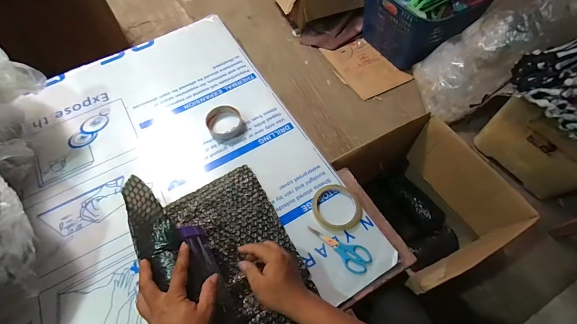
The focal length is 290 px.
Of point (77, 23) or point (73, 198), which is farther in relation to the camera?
point (77, 23)

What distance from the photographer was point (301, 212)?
1.886 feet

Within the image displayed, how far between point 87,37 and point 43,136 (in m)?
0.799

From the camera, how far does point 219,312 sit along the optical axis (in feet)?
1.312

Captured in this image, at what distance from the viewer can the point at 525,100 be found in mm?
865

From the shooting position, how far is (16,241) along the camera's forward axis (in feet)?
1.486

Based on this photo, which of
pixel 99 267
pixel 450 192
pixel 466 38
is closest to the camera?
pixel 99 267

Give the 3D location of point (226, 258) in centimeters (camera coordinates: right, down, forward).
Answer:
(-11.3, 17.4, 52.6)

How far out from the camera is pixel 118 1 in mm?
1643

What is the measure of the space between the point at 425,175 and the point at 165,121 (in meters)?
0.716

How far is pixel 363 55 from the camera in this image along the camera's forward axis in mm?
1405

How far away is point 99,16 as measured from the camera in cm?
122.5

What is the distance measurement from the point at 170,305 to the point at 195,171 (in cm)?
30.9

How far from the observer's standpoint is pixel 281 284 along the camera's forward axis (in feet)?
1.350

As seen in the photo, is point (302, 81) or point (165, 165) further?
point (302, 81)

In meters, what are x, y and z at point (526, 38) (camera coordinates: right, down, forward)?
(0.739, -0.385, 0.906)

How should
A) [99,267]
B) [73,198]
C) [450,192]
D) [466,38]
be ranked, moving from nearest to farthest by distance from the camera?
[99,267] < [73,198] < [450,192] < [466,38]

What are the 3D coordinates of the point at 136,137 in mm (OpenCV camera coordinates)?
(-348, -57, 665)

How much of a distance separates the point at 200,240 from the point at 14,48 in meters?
1.208

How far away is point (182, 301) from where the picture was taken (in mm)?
373

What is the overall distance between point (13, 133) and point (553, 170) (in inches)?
60.57

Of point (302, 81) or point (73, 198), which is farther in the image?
point (302, 81)

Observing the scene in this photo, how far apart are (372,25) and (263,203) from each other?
3.712 ft
